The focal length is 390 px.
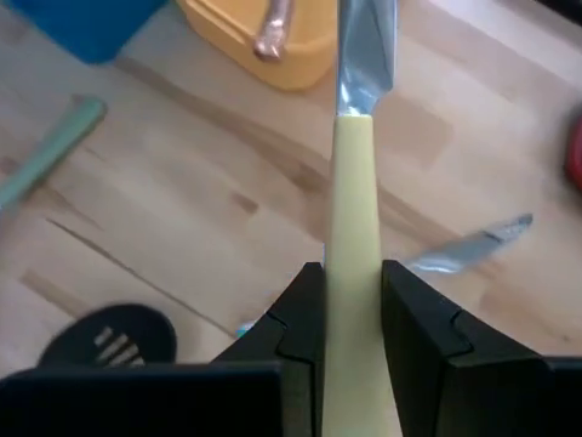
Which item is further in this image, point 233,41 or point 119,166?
point 119,166

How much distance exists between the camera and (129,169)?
0.29 metres

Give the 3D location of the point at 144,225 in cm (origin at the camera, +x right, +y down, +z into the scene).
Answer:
(-10.2, 0.5, 28.6)

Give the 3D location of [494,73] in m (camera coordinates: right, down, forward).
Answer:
(0.164, -0.117, 0.305)

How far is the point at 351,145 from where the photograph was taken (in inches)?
4.00

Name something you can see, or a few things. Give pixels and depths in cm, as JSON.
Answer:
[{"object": "metal blade", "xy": [361, 62], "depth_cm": 10.4}, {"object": "orange bin", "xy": [297, 71], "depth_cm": 25.4}, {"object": "cream handle", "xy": [353, 231], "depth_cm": 10.0}, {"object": "small knife", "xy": [468, 249], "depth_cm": 28.0}]

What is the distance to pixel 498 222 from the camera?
0.28m

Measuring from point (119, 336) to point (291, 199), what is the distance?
0.14 meters

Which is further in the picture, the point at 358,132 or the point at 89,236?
the point at 89,236

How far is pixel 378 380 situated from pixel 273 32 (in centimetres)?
18.4

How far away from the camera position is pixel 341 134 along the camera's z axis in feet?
0.34

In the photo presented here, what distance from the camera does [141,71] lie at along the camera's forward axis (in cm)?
30.6

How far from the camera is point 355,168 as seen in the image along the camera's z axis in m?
0.10

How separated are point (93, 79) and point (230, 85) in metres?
0.10

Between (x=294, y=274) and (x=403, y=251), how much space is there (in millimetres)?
80

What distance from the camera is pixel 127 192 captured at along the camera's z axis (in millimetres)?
291

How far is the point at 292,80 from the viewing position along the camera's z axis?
275mm

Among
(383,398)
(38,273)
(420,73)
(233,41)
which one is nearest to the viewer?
(383,398)
